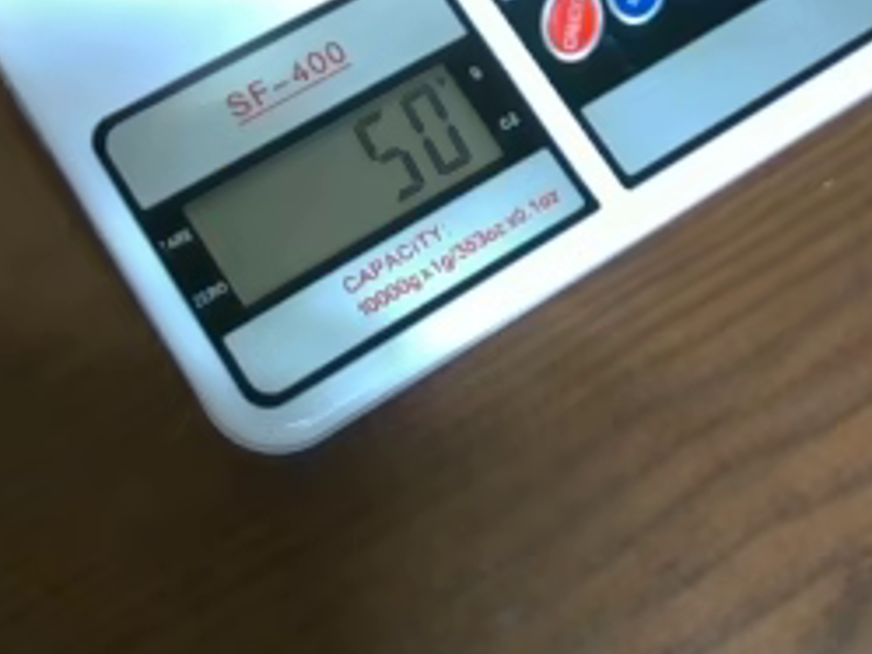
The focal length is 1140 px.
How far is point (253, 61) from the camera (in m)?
0.192
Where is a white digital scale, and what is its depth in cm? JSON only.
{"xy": [414, 12], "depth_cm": 19.7}
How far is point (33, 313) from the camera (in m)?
0.197
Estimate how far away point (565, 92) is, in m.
0.197
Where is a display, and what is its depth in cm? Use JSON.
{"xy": [407, 145], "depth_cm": 19.1}
